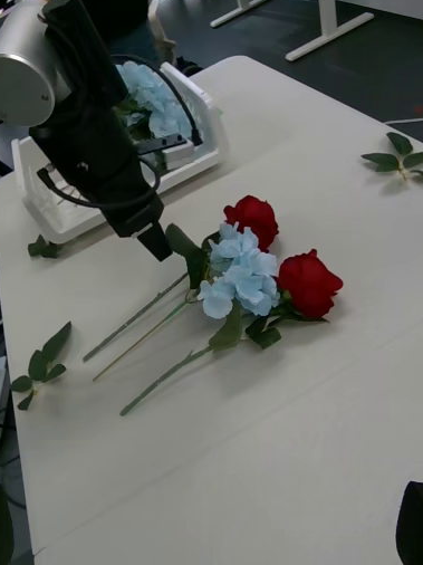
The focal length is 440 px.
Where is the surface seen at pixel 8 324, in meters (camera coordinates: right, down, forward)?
(-0.332, 0.068, 0.704)

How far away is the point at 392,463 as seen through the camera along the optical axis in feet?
1.369

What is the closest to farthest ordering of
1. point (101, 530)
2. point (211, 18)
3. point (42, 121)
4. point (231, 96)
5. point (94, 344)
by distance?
1. point (42, 121)
2. point (101, 530)
3. point (94, 344)
4. point (231, 96)
5. point (211, 18)

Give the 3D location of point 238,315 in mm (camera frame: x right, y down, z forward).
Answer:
(31, 39, 517)

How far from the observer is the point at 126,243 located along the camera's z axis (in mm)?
748

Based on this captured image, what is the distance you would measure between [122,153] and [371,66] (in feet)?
7.545

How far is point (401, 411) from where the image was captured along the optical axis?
0.446 m

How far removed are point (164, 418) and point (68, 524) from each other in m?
0.150

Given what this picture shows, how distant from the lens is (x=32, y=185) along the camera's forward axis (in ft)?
2.617

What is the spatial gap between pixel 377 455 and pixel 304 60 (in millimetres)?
2614

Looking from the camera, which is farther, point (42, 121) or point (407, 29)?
point (407, 29)

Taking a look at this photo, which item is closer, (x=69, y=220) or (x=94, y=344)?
(x=94, y=344)

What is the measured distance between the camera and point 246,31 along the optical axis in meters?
3.069

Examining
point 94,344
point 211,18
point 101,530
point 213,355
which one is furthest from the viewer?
point 211,18

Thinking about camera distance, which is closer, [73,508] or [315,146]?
[73,508]

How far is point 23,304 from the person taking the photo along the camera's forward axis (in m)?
0.723

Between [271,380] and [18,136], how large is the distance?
10.879 ft

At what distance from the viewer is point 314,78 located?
94.40 inches

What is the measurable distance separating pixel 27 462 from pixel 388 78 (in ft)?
7.681

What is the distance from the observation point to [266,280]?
517 mm

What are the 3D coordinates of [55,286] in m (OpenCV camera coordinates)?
(-0.263, 0.006, 0.729)

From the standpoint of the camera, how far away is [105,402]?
0.550m

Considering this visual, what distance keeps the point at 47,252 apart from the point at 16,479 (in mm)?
933
